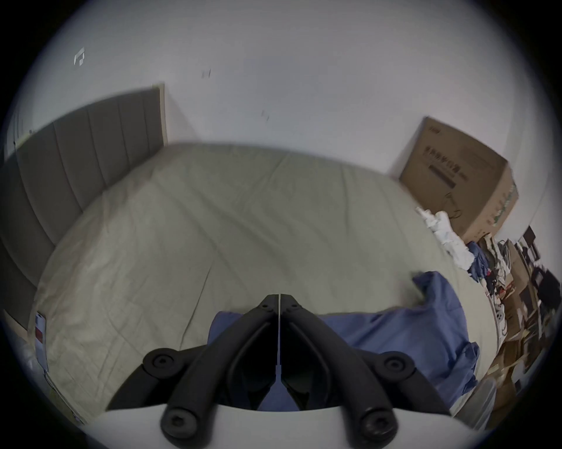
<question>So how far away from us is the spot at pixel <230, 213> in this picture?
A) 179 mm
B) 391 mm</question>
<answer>B)</answer>
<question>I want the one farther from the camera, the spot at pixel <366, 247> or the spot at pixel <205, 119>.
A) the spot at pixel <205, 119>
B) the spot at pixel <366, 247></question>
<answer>A)</answer>
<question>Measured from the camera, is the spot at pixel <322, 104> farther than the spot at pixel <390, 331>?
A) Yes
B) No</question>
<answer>A)</answer>
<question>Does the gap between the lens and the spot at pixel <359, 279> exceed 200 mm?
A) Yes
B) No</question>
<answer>A)</answer>
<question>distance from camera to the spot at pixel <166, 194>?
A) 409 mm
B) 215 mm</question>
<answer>A)</answer>
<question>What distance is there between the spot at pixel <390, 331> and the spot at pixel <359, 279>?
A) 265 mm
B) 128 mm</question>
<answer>B)</answer>
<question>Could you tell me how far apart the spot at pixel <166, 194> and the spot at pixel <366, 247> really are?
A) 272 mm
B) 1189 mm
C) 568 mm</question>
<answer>C)</answer>
